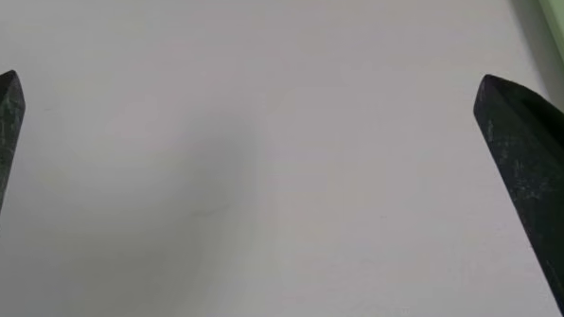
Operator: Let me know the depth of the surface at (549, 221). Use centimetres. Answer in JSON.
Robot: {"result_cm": 10}
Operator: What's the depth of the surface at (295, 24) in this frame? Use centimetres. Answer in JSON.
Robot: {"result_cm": 27}
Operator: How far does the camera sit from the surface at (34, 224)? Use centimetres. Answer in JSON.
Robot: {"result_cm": 25}
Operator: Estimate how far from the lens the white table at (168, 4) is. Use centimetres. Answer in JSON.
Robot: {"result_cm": 27}
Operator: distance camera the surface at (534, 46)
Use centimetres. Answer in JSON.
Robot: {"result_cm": 26}
